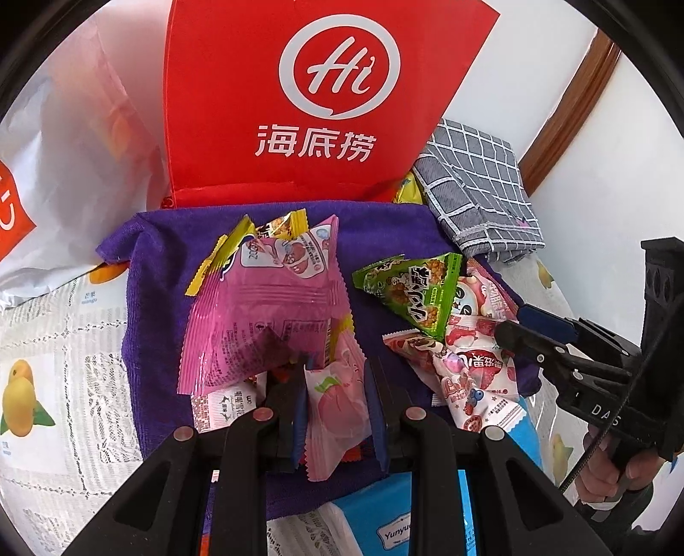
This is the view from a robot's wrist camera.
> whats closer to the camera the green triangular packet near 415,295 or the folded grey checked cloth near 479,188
the green triangular packet
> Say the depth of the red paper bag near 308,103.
14.2 cm
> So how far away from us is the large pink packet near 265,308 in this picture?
11.2 cm
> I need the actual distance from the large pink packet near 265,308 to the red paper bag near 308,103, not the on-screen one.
14.0 cm
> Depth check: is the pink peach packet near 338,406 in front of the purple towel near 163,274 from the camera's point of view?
yes
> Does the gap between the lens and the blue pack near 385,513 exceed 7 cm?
yes
